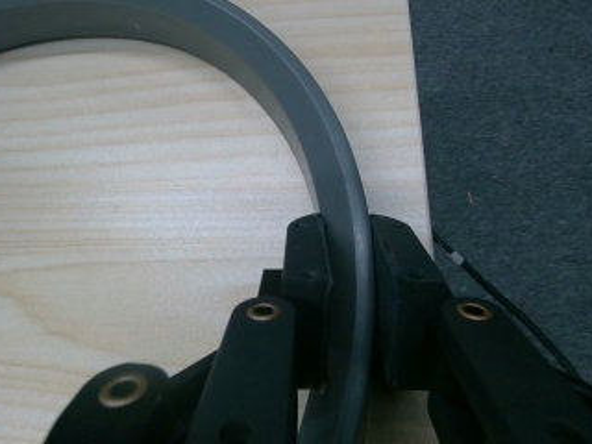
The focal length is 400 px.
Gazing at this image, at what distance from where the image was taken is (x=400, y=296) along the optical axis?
7.3 cm

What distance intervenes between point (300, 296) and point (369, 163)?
6.8cm

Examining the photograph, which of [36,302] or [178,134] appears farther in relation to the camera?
[178,134]

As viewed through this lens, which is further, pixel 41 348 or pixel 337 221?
pixel 41 348

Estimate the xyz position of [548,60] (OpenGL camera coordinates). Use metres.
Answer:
(0.593, 0.381, -0.916)

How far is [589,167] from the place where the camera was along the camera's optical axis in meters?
0.79

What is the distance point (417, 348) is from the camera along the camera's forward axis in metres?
0.07

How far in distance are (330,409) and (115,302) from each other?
7.6 cm

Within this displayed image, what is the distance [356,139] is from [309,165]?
0.124 feet

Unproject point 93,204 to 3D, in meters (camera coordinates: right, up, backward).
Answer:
(-0.069, 0.006, -0.139)

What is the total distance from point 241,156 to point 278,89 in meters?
0.03

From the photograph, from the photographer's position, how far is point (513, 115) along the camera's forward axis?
0.87m

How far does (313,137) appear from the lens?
10.5 cm

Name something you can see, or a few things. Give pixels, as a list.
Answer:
- grey ring (326, 158)

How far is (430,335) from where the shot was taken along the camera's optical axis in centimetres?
7.4

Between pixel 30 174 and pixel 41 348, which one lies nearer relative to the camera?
pixel 41 348

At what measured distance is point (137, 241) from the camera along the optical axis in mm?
130

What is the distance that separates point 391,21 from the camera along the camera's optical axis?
0.16 metres
